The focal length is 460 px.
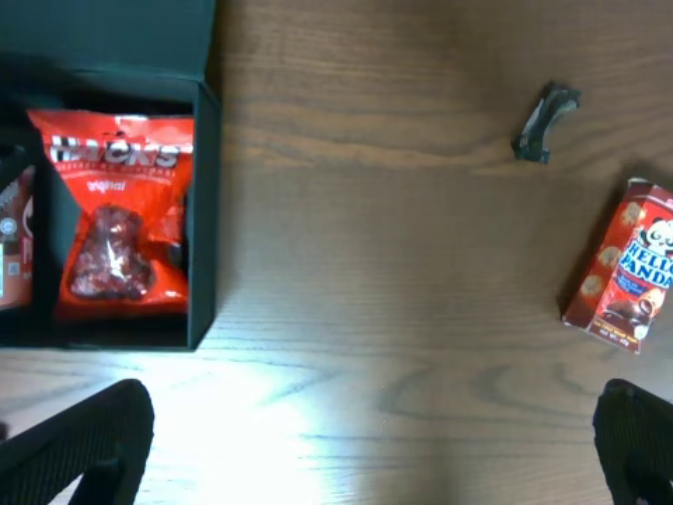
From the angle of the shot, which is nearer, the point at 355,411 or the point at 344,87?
the point at 344,87

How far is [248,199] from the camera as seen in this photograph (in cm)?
39.0

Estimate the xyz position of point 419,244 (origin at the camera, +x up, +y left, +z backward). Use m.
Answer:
(0.007, -0.076, -0.406)

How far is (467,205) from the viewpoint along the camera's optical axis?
1.336 ft

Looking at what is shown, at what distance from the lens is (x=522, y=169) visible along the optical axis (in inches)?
16.10

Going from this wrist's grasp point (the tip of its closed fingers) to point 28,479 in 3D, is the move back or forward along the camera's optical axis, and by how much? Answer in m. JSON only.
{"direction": "back", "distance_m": 0.028}

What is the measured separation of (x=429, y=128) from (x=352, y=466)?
0.32 meters

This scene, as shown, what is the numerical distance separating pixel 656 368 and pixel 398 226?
310 millimetres

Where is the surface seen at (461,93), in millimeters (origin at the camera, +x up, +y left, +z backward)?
(142, -112, -397)

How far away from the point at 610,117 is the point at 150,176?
1.338ft

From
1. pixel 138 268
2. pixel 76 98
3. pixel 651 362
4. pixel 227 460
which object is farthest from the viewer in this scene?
pixel 651 362

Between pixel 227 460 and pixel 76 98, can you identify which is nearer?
pixel 76 98

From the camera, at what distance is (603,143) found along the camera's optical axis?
41.4 centimetres

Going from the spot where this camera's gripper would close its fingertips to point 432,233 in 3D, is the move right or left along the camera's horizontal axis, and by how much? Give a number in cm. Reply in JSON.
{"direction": "right", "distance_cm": 8.0}

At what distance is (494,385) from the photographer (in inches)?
16.73

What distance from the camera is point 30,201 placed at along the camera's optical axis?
0.34m

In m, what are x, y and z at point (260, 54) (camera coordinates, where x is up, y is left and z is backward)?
(0.164, 0.062, -0.380)

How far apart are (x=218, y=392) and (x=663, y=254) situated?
1.336 feet

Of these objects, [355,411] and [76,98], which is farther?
[355,411]

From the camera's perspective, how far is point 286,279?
0.40 m

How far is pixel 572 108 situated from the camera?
1.280 feet

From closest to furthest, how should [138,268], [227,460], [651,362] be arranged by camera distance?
[138,268] → [227,460] → [651,362]

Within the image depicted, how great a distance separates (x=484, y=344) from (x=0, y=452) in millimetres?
404

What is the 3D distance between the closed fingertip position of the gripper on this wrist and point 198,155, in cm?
25.9

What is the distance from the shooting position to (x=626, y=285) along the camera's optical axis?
0.38 metres

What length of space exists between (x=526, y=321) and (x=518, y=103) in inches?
8.06

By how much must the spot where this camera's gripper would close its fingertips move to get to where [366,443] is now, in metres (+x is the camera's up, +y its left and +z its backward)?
(-0.142, -0.021, -0.324)
